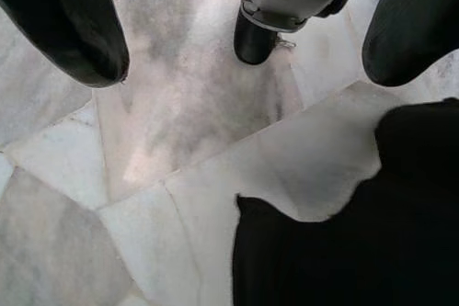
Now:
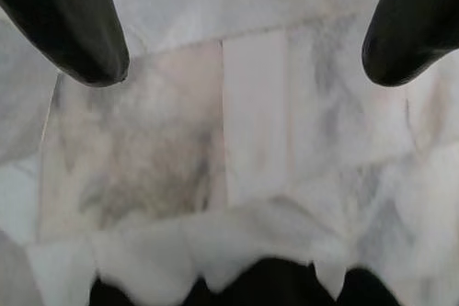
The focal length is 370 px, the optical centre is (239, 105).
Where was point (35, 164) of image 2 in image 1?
[91, 111]
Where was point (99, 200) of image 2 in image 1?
[166, 136]
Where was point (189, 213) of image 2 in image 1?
[264, 125]
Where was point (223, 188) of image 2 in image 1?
[293, 89]
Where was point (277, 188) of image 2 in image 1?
[350, 75]
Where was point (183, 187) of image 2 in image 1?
[251, 99]
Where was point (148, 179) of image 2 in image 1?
[212, 99]
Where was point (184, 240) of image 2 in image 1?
[267, 159]
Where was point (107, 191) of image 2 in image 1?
[172, 124]
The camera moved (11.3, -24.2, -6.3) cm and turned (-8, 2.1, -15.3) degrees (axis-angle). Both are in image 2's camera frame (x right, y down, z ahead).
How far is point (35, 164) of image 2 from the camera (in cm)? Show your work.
In image 1: (91, 111)
Lens distortion: small
Without the rotation = (91, 111) rotated by (8, -2.1, 15.3) degrees = (84, 17)
Parallax in y = 17 - 164 = -147 px
Pixels from centre = 17 - 105 = -88 px
Depth = (focal length × move down - pixels from centre × move ahead) / parallax = (370 × (-24.2) - (-88) × (-6.3)) / (-147) = (-8954 - 554.4) / (-147) = -9508.4 / (-147) = 64.7 cm
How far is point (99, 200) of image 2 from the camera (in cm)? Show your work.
In image 1: (166, 136)
Lens distortion: small
Without the rotation = (166, 136) rotated by (8, -2.1, 15.3) degrees = (153, 62)
Parallax in y = 62 - 200 = -138 px
Pixels from centre = 62 - 105 = -43 px
Depth = (focal length × move down - pixels from centre × move ahead) / parallax = (370 × (-24.2) - (-43) × (-6.3)) / (-138) = (-8954 - 270.9) / (-138) = -9224.9 / (-138) = 66.8 cm
